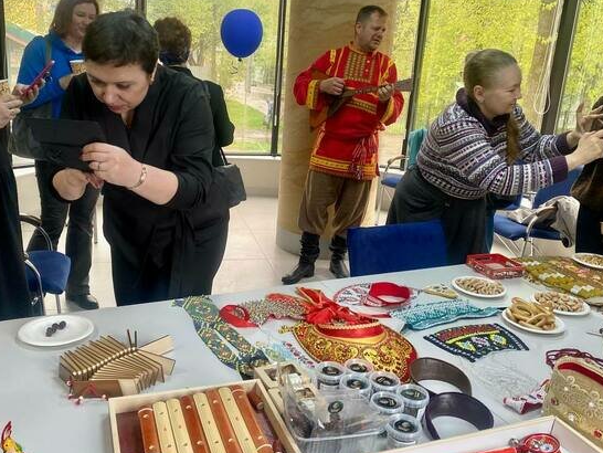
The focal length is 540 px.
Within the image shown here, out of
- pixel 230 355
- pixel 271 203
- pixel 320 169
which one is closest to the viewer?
pixel 230 355

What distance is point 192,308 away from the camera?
1.57m

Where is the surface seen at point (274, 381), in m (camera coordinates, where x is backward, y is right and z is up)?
(-1.19, -0.06, -0.34)

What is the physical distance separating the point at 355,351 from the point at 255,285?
7.83 feet

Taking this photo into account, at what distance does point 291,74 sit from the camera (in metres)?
4.03

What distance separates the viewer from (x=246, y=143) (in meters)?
6.20

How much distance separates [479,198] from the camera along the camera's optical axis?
2.46m

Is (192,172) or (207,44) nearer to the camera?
(192,172)

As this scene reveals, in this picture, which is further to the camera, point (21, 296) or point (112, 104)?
point (21, 296)

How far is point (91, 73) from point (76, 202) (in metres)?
1.80

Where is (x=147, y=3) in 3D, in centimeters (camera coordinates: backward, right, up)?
(-532, -154, 222)

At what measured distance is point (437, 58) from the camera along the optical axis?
18.5ft

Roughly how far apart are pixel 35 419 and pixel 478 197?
196 cm

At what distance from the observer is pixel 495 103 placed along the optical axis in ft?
7.06

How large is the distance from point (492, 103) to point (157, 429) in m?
1.77

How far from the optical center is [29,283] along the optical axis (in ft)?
7.27

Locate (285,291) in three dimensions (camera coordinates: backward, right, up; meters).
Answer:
(-1.77, -0.05, -0.21)

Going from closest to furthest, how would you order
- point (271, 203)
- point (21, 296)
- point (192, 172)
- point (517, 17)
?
point (192, 172)
point (21, 296)
point (517, 17)
point (271, 203)

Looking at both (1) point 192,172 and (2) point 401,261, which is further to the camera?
(2) point 401,261

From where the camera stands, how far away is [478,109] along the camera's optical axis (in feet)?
7.24

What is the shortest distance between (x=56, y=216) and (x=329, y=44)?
2.18 metres

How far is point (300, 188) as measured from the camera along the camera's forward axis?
13.7 ft

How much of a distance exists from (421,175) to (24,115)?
2000 mm
